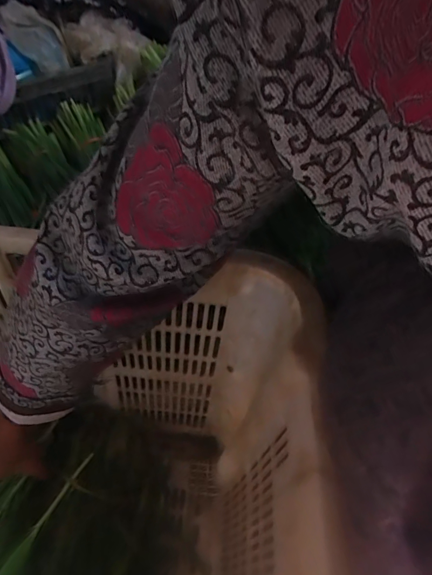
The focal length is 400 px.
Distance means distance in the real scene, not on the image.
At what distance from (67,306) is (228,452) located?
348 mm

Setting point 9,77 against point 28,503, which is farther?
point 9,77

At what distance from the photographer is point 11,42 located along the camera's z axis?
0.753 m

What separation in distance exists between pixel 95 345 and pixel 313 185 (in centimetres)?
22.2

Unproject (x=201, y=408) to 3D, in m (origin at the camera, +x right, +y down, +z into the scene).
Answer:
(-0.022, 0.180, 0.564)

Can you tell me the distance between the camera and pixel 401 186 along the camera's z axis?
16.0 centimetres

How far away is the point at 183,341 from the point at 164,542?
0.932 ft

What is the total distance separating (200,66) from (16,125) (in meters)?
0.736

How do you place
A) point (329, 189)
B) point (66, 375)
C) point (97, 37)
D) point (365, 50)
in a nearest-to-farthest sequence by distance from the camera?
point (365, 50), point (329, 189), point (66, 375), point (97, 37)

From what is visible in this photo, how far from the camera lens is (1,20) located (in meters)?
0.746

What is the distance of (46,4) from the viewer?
764mm

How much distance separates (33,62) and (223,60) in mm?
764

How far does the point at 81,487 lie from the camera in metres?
0.474

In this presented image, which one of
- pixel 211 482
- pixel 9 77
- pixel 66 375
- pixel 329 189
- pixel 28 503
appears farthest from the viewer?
pixel 9 77

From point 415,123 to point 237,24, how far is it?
0.068 meters

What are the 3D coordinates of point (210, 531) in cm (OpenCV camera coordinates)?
(-0.9, 34.6, 52.0)

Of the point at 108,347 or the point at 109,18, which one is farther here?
the point at 109,18

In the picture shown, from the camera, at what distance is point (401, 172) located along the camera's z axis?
159 mm

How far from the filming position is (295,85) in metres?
0.158

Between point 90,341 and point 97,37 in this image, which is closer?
point 90,341

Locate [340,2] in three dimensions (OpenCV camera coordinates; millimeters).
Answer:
(39, -89, 147)

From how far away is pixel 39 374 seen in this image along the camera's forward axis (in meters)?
0.341

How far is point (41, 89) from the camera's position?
30.89 inches
